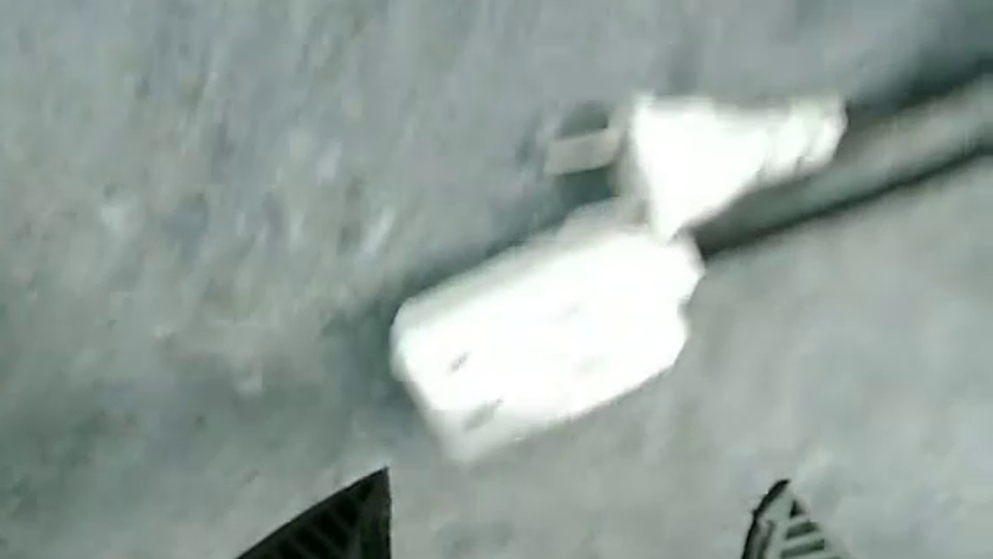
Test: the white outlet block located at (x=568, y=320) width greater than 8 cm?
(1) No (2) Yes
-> 1
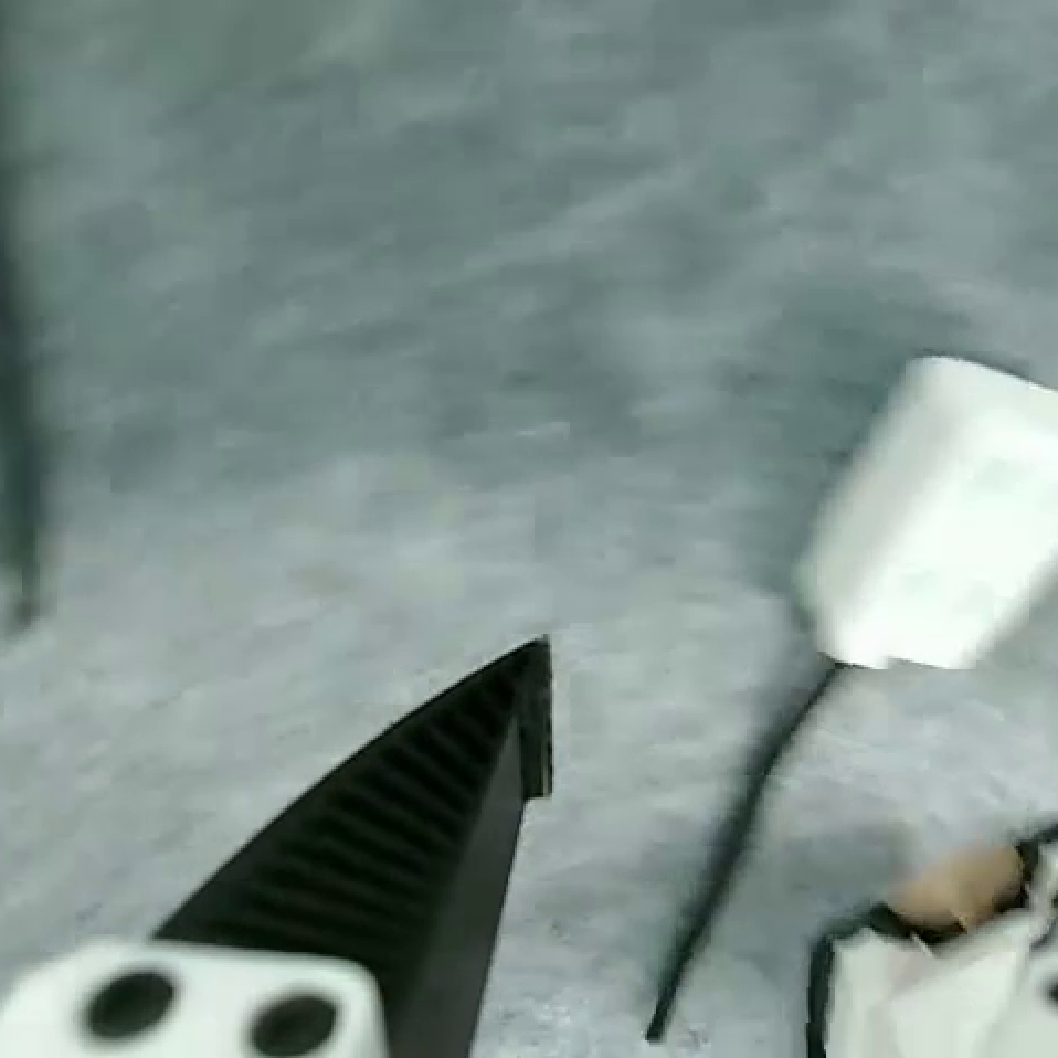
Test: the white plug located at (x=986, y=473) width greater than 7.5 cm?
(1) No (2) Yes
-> 1
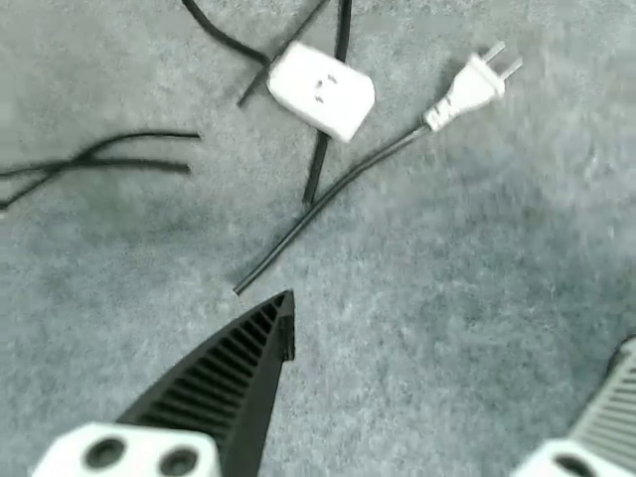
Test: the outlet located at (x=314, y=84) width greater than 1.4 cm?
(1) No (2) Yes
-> 2
